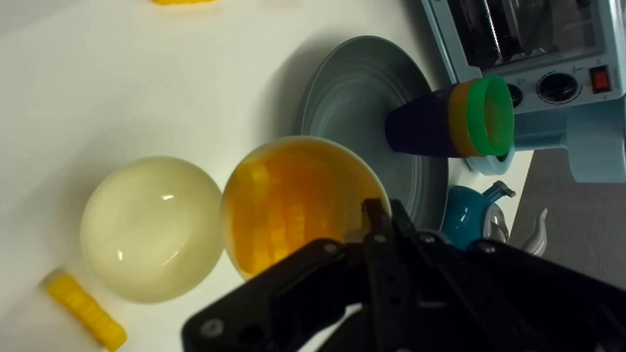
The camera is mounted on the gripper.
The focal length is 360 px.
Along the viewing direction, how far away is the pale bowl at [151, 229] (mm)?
I'd say 220 millimeters.
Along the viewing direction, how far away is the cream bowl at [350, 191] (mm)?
I'd say 170 millimeters.
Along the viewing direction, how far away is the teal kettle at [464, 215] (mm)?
I'd say 442 millimeters.
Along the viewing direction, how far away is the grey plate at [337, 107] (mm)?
I'd say 356 millimeters.
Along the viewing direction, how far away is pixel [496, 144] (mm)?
I'd say 352 millimeters.
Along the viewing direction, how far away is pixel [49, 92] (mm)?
I'd say 200 millimeters.
